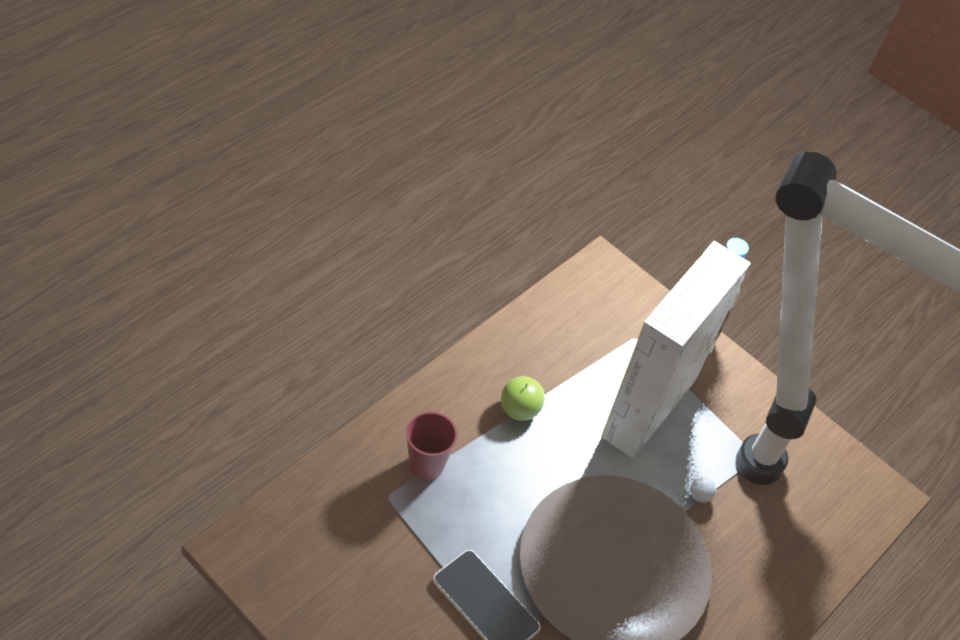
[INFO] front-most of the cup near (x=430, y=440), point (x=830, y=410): the cup near (x=430, y=440)
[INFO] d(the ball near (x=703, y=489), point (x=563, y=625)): 29 cm
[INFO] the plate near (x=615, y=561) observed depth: 162 cm
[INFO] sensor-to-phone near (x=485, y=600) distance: 156 cm
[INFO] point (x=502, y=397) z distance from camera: 172 cm
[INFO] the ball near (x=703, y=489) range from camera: 167 cm
